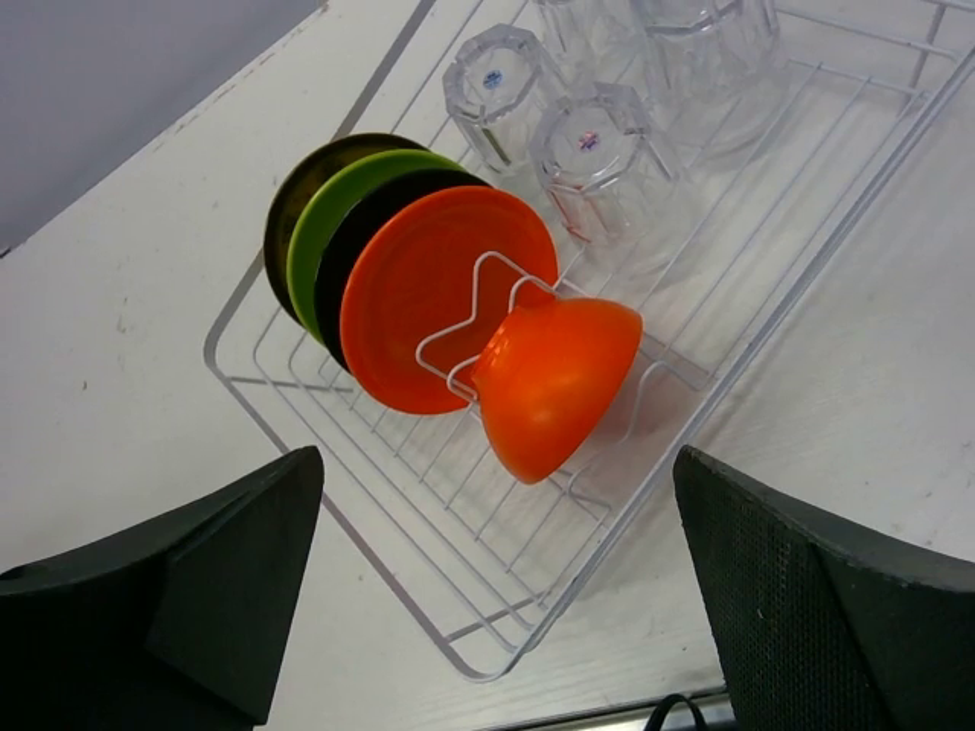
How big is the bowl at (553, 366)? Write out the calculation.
True size ~ 9.7 cm
Opposite edges: (496, 453), (599, 298)
Size in the image = sqrt((599 - 496)**2 + (453 - 298)**2) = 186 px
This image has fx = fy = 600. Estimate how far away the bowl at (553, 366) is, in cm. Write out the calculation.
Distance = focal length * true size / size in the image = 600 * 9.7 / 186 = 31.3 cm
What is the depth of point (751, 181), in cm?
37.9
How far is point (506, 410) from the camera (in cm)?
30.2
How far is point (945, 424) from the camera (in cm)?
30.4
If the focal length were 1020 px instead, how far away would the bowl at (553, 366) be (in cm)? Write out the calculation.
Distance = focal length * true size / size in the image = 1020 * 9.7 / 186 = 53.2 cm
